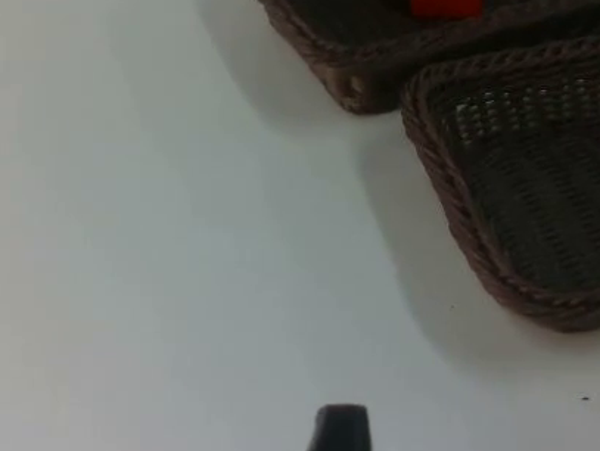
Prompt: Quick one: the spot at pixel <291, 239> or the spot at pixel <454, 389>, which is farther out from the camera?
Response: spot at pixel <291, 239>

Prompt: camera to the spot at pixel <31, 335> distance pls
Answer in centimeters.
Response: 49.1

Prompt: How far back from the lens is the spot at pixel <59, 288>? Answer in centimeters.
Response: 51.3

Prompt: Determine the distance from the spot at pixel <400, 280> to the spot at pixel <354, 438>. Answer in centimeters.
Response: 40.7

